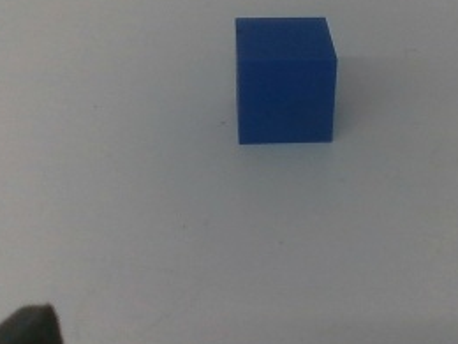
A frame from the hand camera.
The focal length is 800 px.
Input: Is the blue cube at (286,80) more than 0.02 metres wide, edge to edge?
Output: yep
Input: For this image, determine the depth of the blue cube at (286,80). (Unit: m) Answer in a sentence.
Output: Along the camera's viewing axis, the blue cube at (286,80) is 0.408 metres out.
